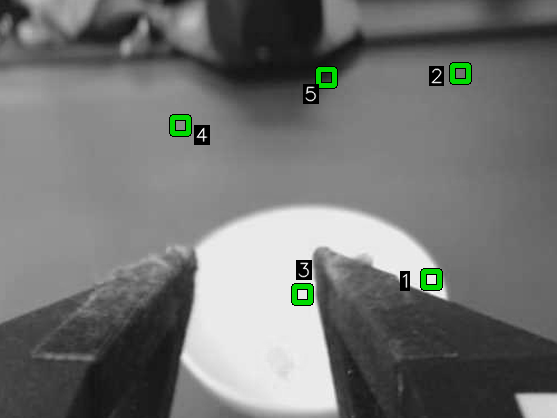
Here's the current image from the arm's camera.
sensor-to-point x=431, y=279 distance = 404mm.
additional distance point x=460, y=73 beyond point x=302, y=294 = 259mm.
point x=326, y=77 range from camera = 728mm.
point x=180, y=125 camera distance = 672mm.
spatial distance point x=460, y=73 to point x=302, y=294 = 359mm.
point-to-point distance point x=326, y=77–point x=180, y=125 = 158mm.
